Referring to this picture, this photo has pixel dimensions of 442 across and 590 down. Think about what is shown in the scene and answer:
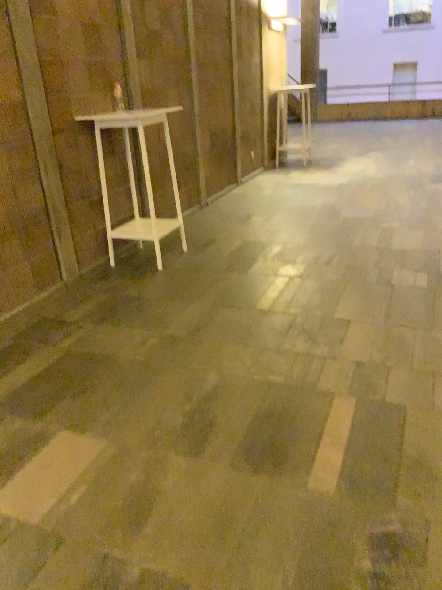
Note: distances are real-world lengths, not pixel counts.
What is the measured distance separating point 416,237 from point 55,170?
9.60 feet

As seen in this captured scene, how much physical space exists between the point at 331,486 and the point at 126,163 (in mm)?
3300

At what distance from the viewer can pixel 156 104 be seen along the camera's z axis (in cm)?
473

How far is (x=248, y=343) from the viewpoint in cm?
277

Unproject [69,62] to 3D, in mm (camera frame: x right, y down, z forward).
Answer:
(-1084, -1623, 3516)

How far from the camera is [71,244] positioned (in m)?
3.66

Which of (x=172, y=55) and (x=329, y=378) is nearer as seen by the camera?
(x=329, y=378)

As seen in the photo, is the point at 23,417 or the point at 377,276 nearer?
the point at 23,417

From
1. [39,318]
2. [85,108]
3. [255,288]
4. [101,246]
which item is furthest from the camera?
[101,246]

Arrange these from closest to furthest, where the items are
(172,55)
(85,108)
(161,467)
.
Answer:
(161,467) → (85,108) → (172,55)

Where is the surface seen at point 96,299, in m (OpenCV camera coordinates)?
(-0.87, 0.08, 3.47)

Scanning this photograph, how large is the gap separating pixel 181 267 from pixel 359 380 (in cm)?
201

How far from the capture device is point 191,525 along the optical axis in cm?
164

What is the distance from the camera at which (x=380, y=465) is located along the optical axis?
1.86 metres

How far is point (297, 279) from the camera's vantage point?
3545 millimetres

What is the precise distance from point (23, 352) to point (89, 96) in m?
2.08

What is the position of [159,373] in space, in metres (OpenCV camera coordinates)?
(-0.31, 0.43, 2.51)

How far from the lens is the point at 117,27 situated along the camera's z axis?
158 inches

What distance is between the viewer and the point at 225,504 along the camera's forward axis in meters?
1.71

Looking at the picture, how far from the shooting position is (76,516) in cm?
170

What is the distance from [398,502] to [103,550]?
3.27ft

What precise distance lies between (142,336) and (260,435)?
1132mm

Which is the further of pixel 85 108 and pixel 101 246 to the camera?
pixel 101 246
